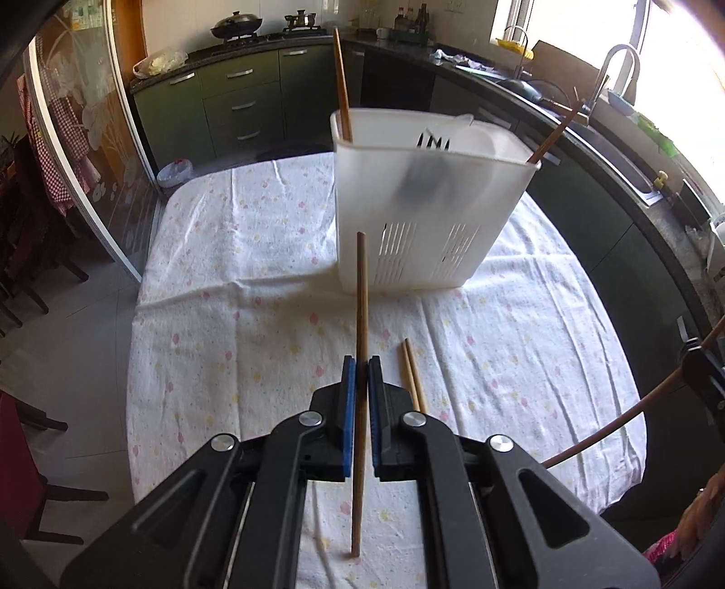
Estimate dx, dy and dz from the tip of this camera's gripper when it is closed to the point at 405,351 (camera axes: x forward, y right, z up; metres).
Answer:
(0.110, 0.040, -0.014)

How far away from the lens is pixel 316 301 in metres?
0.263

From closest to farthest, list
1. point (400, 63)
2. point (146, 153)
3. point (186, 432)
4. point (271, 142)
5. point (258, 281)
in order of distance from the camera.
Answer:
point (186, 432)
point (258, 281)
point (400, 63)
point (146, 153)
point (271, 142)

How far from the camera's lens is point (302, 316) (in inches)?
9.99

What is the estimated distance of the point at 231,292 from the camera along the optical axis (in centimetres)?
26.1

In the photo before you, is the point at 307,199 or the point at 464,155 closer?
the point at 464,155

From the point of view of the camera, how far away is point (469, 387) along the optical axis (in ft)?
0.746

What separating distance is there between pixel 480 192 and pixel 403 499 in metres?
0.234

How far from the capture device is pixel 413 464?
65 millimetres

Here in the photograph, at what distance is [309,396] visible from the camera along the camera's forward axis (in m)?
0.217

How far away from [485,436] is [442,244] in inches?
6.69

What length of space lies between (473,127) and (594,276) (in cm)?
61.0

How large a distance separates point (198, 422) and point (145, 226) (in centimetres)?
143.3

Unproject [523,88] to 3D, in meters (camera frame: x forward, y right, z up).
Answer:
(0.643, 0.571, 0.733)

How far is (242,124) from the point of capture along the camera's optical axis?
1375 mm

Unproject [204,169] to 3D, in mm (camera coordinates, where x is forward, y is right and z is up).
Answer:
(1504, -1034, 845)

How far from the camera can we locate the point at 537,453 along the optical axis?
19.2 cm

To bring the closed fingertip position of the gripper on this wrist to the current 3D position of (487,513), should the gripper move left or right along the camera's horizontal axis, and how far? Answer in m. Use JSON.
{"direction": "right", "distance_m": 0.034}

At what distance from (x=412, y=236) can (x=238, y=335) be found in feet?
0.575

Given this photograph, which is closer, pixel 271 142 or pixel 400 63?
pixel 400 63

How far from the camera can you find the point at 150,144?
1135mm

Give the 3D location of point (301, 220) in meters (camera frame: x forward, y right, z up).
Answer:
(0.323, -0.071, 0.092)

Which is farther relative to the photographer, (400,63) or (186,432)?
(400,63)

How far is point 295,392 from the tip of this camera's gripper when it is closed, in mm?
111

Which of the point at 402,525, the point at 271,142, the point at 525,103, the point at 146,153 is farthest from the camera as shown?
the point at 271,142

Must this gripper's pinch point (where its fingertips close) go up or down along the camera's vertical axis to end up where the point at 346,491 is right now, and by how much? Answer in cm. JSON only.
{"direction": "down", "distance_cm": 11.5}

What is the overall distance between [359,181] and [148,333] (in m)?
0.257
